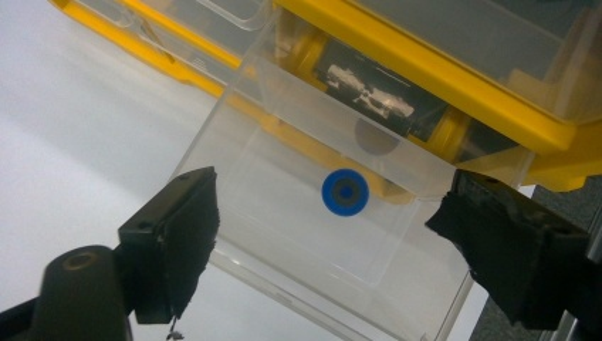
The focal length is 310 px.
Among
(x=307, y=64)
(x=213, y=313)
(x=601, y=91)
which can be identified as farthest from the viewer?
(x=213, y=313)

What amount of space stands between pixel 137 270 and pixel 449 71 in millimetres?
112

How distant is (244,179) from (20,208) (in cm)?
21.7

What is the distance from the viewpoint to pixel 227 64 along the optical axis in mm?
211

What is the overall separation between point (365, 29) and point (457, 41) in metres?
0.032

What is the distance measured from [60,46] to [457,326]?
0.499 meters

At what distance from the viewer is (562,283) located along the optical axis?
0.064m

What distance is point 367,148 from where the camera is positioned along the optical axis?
204 mm

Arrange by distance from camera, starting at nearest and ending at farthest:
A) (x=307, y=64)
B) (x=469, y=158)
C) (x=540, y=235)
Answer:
(x=540, y=235)
(x=469, y=158)
(x=307, y=64)

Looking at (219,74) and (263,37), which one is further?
(219,74)

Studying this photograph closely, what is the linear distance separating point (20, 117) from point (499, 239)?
0.410m

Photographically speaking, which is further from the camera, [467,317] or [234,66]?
[467,317]

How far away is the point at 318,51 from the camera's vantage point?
0.667 feet

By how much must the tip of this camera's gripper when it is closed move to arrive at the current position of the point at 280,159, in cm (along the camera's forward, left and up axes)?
(20.6, 2.9, 1.7)

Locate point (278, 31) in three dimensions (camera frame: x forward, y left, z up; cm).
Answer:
(13.9, 1.0, 6.2)

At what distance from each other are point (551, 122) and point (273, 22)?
11.0 cm

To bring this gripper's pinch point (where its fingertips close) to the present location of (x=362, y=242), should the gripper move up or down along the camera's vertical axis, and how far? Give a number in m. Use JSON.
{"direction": "down", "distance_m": 0.066}

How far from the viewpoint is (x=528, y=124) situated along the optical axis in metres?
0.108

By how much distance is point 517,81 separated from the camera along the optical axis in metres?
0.105

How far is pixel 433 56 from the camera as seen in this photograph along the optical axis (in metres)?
0.108

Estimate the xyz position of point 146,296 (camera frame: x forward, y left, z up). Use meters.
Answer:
(0.067, 0.033, -0.028)

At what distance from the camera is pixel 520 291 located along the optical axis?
0.221ft

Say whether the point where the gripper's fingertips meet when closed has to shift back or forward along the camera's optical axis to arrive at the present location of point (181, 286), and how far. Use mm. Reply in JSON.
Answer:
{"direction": "back", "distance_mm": 39}

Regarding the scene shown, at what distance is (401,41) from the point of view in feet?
0.357

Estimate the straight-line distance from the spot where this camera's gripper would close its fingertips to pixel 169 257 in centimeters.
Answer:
6.0

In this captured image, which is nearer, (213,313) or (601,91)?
(601,91)

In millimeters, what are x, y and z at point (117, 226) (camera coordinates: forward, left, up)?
(300, 179, -55)
